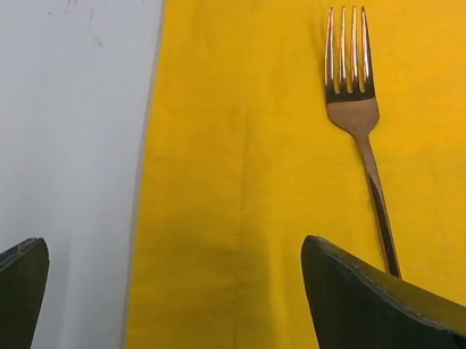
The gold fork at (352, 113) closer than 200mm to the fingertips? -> yes
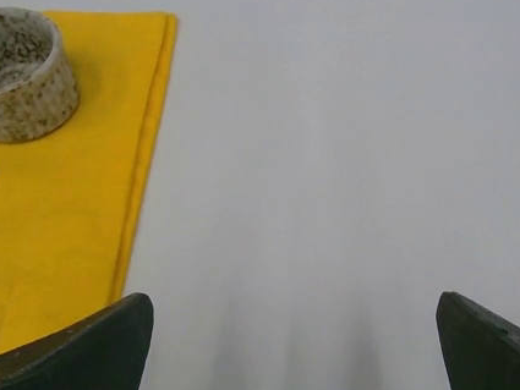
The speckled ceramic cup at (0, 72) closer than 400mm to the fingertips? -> yes
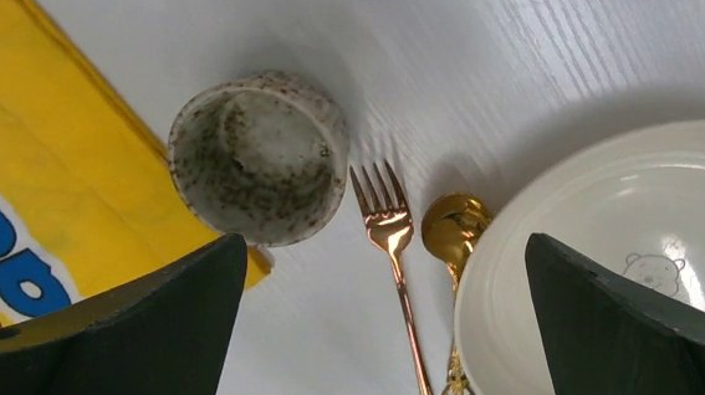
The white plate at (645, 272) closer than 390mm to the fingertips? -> yes
